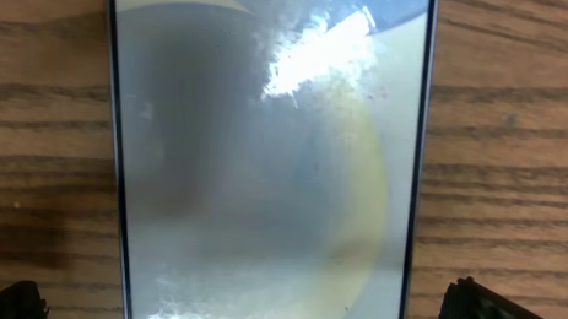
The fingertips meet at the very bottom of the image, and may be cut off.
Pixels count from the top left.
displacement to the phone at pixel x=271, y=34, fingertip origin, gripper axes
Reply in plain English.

Move the gripper 0.4 inches right, 2.3 inches up and 1.0 inches forward.

